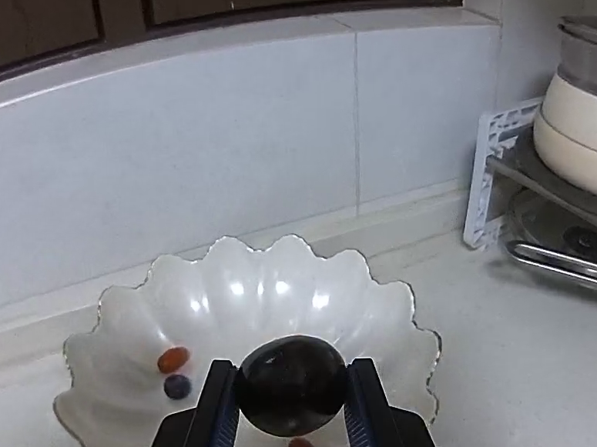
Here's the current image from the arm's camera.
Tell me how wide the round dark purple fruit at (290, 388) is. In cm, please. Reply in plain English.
The round dark purple fruit at (290, 388): about 2.8 centimeters.

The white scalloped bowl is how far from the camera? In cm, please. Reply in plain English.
Estimated at 43.8 centimeters.

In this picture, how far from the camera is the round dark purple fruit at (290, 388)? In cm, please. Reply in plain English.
It's roughly 11.0 centimeters from the lens.

